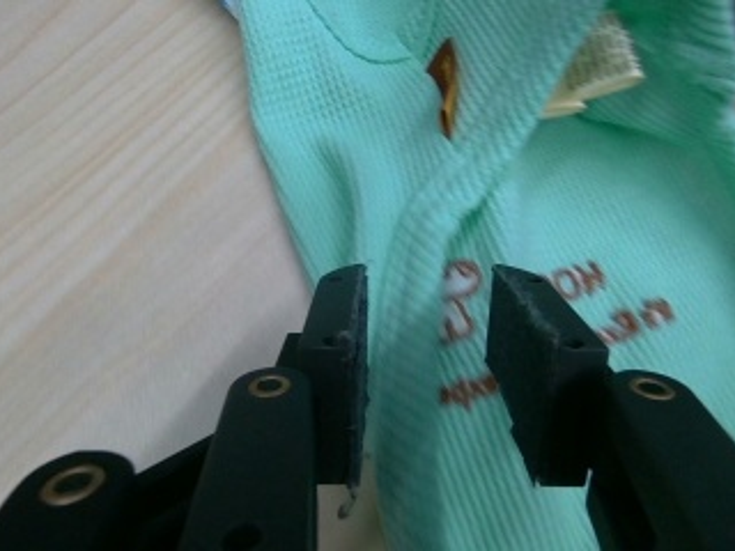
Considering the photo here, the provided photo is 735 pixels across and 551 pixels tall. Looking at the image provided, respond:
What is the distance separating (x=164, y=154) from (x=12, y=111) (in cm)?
5.1

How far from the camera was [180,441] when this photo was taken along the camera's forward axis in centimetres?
12.3

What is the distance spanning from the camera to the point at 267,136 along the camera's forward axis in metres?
0.153

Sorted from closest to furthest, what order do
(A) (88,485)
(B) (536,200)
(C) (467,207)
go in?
(A) (88,485) → (C) (467,207) → (B) (536,200)

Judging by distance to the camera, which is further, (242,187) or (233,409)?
(242,187)

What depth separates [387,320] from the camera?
0.357 ft

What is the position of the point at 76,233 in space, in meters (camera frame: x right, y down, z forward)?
(-0.082, -0.012, 0.143)

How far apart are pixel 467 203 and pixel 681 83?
0.263 ft

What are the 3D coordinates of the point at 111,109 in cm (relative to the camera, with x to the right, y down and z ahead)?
(-8.1, -5.3, 16.0)

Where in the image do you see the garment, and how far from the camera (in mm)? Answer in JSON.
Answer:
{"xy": [589, 216], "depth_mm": 141}

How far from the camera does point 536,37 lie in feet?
0.438

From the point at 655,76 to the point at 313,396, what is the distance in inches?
5.41

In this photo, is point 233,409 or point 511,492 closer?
point 233,409

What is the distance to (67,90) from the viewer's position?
161 millimetres

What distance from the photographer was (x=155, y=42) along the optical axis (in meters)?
0.171

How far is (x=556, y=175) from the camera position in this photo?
14.8 cm

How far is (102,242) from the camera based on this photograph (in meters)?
0.142

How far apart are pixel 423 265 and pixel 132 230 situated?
0.287ft
